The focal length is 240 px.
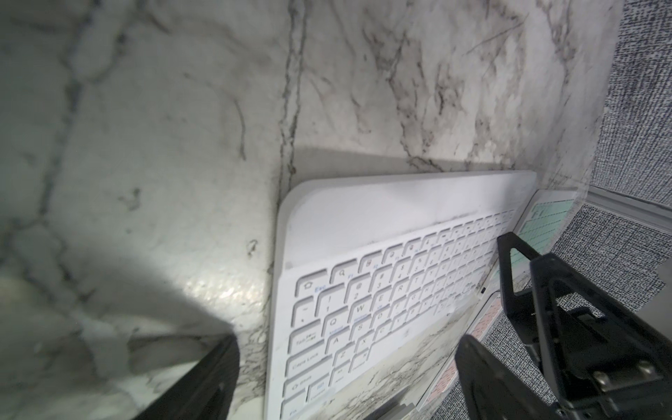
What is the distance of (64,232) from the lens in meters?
0.05

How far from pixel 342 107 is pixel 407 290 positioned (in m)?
0.12

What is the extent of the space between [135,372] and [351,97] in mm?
104

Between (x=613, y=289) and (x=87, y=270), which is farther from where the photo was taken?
(x=613, y=289)

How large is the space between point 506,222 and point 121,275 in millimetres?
271

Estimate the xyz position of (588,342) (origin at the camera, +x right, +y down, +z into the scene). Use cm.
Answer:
(14.4, 7.0, 13.7)

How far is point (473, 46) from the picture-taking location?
3.79 inches

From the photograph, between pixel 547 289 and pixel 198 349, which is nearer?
pixel 198 349

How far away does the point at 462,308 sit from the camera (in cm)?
28.3

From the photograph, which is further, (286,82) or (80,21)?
(286,82)

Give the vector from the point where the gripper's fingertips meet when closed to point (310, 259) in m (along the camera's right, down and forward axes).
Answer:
(-0.013, -0.034, -0.003)

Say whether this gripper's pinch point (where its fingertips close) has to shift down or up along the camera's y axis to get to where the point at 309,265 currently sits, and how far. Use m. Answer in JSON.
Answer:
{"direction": "up", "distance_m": 0.032}

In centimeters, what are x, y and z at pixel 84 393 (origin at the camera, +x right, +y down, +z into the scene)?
(-7.3, 4.7, 6.6)

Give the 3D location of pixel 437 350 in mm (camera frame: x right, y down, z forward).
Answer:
(122, 166, 305)

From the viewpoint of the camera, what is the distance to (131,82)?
0.05m

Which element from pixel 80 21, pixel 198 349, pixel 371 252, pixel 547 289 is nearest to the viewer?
pixel 80 21

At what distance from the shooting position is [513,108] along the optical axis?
138 millimetres

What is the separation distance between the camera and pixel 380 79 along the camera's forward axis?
0.255ft

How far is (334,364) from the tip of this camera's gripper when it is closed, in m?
0.06

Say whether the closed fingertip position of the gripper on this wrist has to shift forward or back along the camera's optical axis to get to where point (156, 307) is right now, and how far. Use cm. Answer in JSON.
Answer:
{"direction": "back", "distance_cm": 2.8}

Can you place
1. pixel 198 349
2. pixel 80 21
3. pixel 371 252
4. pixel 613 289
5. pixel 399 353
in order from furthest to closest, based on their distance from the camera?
pixel 613 289 → pixel 399 353 → pixel 371 252 → pixel 198 349 → pixel 80 21

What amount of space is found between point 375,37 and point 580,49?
6.94 inches

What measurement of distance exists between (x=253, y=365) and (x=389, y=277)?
79mm

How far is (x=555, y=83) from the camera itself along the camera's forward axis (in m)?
0.15

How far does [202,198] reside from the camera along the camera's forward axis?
62mm

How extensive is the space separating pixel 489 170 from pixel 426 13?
111 millimetres

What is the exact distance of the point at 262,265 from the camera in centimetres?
8.2
